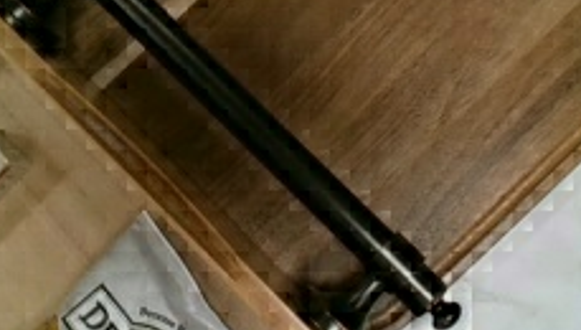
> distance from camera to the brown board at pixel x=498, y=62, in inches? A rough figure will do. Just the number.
18
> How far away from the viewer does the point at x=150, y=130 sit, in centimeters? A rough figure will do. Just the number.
46
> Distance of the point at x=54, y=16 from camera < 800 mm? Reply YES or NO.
YES
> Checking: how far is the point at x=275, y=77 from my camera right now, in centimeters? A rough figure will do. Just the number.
46
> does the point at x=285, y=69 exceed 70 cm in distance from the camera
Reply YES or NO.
NO
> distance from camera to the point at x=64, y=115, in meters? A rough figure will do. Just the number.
0.37
